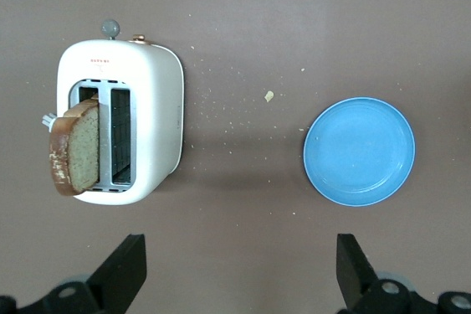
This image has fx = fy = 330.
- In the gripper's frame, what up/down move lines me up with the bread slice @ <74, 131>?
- Up by 3 cm
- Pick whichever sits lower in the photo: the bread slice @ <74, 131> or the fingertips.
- The fingertips
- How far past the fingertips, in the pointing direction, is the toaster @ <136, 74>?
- Approximately 26 cm
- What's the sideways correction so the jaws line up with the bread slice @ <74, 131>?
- Left by 20 cm
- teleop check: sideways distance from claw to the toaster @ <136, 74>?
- Left by 15 cm
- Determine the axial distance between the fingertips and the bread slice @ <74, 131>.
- Approximately 21 cm
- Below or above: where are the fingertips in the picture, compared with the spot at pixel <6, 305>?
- Above
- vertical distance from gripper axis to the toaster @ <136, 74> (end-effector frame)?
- Up by 10 cm
